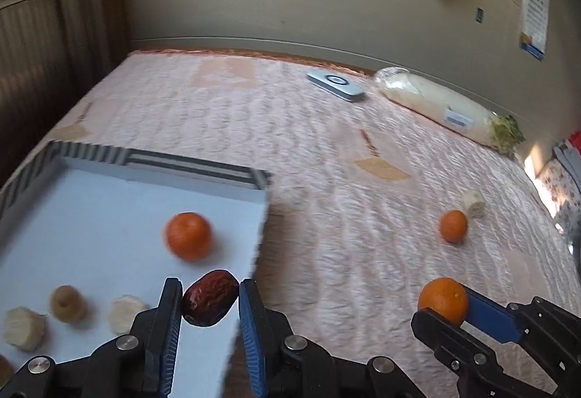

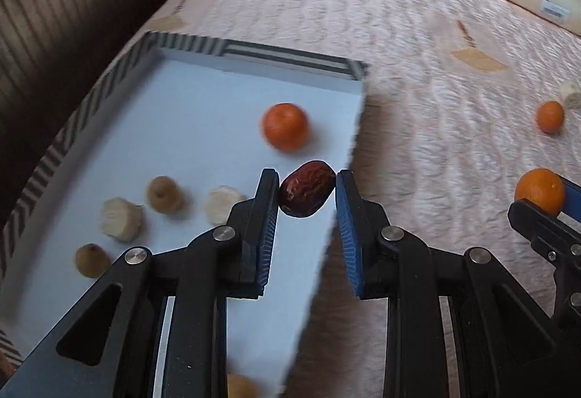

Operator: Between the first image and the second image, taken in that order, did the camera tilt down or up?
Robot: down
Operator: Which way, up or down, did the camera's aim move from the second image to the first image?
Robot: up
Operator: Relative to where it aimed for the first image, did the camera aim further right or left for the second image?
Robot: left
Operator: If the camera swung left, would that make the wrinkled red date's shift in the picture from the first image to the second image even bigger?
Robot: yes
